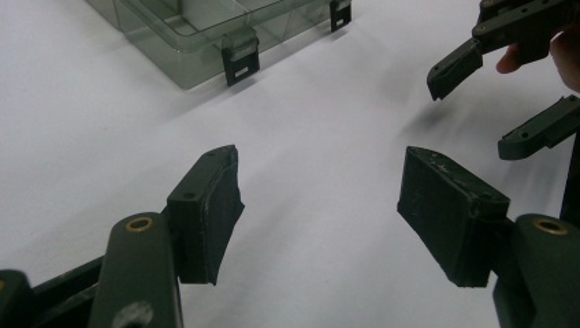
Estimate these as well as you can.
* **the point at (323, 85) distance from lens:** 22.6 cm
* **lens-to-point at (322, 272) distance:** 15.1 cm
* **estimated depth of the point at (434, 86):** 20.0 cm
